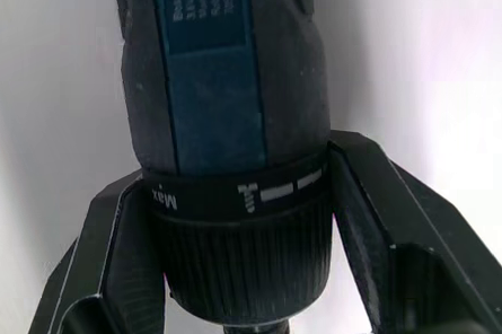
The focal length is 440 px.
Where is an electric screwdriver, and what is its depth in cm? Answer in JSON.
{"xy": [222, 68], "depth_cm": 7.0}
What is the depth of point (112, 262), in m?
0.067
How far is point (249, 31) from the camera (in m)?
0.069
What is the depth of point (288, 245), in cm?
8.0
